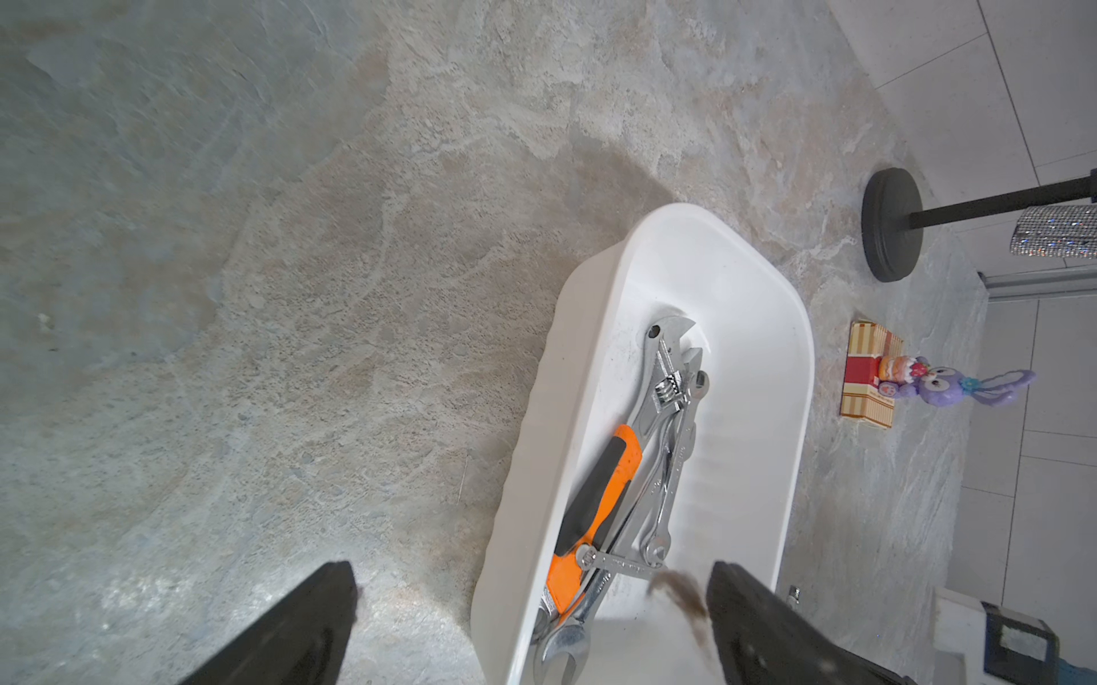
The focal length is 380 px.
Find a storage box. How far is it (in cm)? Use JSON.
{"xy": [874, 343], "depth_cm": 36.6}
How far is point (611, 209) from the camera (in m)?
0.232
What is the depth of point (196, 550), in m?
0.142
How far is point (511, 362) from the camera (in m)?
0.202
